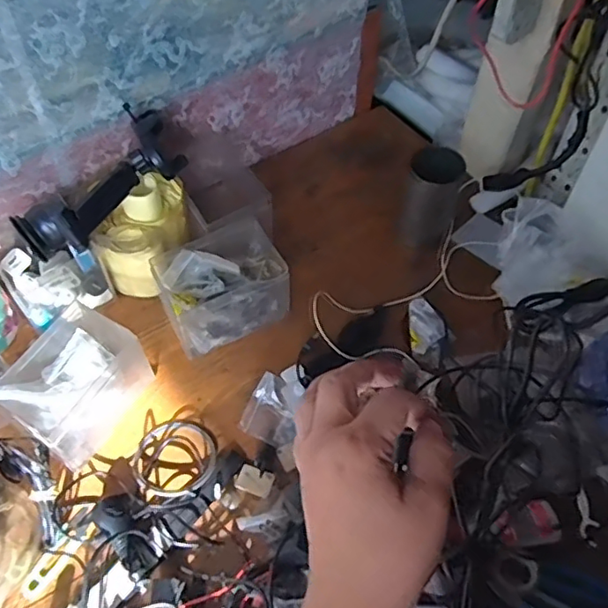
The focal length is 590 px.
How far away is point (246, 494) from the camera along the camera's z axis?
0.59 metres

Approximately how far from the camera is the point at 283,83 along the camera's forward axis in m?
0.78

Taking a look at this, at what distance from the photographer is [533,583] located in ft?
1.77

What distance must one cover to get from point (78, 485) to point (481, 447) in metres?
0.41

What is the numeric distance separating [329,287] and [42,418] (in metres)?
0.36

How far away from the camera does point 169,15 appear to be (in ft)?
2.04

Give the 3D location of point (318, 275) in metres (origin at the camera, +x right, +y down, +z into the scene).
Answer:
(0.016, -0.036, 0.740)

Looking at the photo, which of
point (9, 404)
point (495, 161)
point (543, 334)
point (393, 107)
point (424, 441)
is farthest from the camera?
point (393, 107)

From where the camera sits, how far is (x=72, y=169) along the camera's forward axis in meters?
0.68

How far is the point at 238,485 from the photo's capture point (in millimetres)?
592

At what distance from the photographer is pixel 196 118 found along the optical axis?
73.2 centimetres

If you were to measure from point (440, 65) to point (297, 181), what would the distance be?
262mm

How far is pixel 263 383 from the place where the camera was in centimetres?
62.9

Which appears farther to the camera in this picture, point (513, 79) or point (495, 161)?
point (495, 161)

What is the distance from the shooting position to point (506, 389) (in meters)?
0.64

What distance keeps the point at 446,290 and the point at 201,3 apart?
0.43 metres

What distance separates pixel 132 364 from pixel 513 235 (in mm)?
441

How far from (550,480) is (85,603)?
44.8 cm

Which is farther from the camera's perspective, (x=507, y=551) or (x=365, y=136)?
(x=365, y=136)

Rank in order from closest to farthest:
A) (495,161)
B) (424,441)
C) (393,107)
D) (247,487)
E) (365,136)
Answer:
(424,441) < (247,487) < (495,161) < (365,136) < (393,107)

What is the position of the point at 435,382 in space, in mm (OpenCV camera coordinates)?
(136, 82, 635)

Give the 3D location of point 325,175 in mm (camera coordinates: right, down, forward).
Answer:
(29, -182, 831)

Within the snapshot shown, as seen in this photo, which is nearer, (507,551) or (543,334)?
(507,551)
